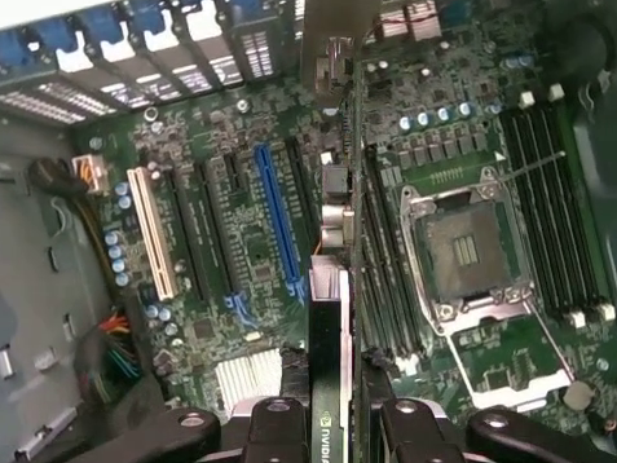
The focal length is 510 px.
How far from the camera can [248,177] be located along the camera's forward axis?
0.337 metres

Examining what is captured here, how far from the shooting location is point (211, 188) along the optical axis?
0.336m

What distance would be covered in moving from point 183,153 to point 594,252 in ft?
0.936

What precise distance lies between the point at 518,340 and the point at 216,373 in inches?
8.01

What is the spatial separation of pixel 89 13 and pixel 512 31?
0.266 meters

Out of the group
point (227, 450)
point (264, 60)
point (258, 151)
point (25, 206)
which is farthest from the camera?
point (258, 151)

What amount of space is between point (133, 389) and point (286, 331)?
0.102 m

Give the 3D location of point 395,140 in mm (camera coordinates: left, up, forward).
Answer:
(-58, 61, 337)

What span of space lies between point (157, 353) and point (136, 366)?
0.025 metres

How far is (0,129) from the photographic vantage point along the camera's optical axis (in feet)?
0.844

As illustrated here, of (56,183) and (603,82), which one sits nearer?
(56,183)

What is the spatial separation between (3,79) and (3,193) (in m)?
0.056

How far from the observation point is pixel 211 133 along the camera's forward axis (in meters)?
0.336

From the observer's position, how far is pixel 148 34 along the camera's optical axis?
0.225 metres

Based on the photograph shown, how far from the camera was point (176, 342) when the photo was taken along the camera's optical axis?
0.342 meters

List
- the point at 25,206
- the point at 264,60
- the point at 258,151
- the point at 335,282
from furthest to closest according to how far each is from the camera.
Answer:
the point at 258,151
the point at 264,60
the point at 25,206
the point at 335,282

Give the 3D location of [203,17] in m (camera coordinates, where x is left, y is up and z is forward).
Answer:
(0.047, 0.097, 0.225)

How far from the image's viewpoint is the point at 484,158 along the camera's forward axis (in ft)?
1.112

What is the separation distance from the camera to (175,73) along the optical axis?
27.4 cm

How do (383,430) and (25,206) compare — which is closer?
(383,430)

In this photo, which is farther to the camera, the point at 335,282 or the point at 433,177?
the point at 433,177

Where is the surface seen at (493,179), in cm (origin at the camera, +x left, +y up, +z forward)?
(-12.4, 3.5, 34.0)

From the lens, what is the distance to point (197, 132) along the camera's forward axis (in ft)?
1.102
